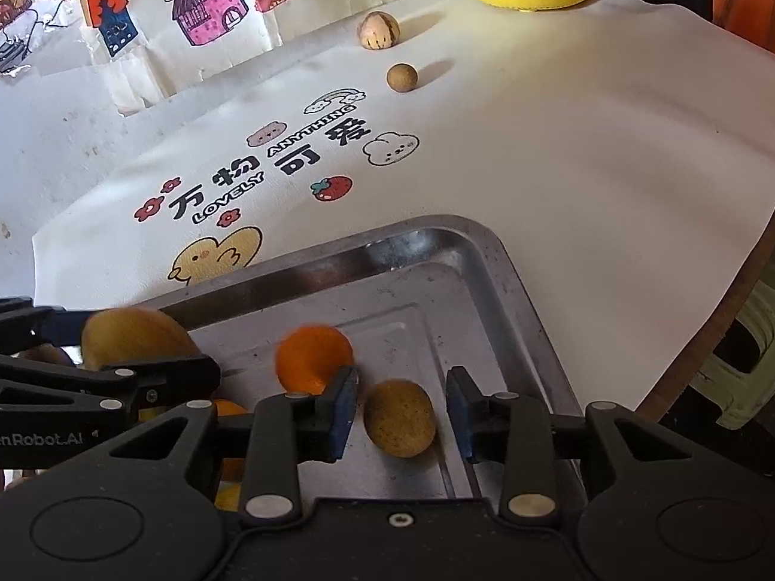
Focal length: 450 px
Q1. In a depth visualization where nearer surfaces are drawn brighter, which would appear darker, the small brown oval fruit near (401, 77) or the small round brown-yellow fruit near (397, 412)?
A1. the small brown oval fruit

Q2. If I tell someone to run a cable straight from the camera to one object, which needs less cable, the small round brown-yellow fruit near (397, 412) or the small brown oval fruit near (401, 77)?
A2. the small round brown-yellow fruit

